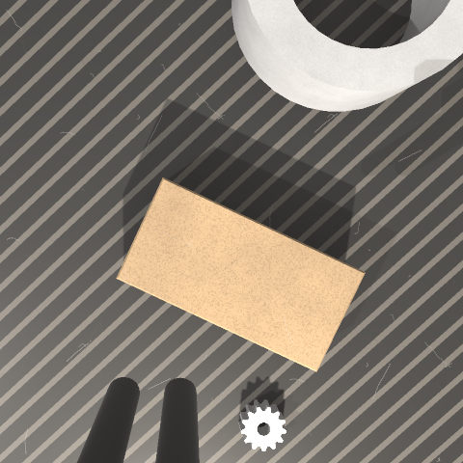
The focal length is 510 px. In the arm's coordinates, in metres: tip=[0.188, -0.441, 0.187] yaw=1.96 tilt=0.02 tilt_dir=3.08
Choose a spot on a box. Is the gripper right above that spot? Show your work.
Box: at (240, 274)
Where the gripper would land: (166, 305)
Error right in the picture ~ 0.036 m
Error up in the picture ~ 0.022 m
Picture right, in the arm's axes = (cos(yaw), sin(yaw)) = (cos(1.96), sin(1.96)) = (-0.379, 0.925)
Picture up, in the arm's axes = (-sin(yaw), cos(yaw)) = (-0.925, -0.379)
Move = error right * picture right + error up * picture up = 0.036 * (-0.379, 0.925) + 0.022 * (-0.925, -0.379) = (-0.034, 0.025) m
New position = tip + move = (0.188, -0.441) + (-0.034, 0.025) = (0.154, -0.416) m
Length of the move = sqrt((-0.034)**2 + 0.025**2) = 0.042 m
Lined up (within 0.02 m)? 0.042 >= 0.02, so no
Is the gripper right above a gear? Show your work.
Gear: at (266, 431)
Where the gripper would land: (166, 305)
Error right in the picture ~ 0.054 m
Error up in the picture ~ -0.065 m
Picture right, in the arm's axes = (cos(yaw), sin(yaw)) = (cos(1.96), sin(1.96)) = (-0.379, 0.925)
Picture up, in the arm's axes = (-sin(yaw), cos(yaw)) = (-0.925, -0.379)
Move = error right * picture right + error up * picture up = 0.054 * (-0.379, 0.925) + (-0.065) * (-0.925, -0.379) = (0.040, 0.075) m
New position = tip + move = (0.188, -0.441) + (0.040, 0.075) = (0.228, -0.366) m
Length of the move = sqrt(0.040**2 + 0.075**2) = 0.085 m
Lined up (within 0.02 m)? 0.085 >= 0.02, so no
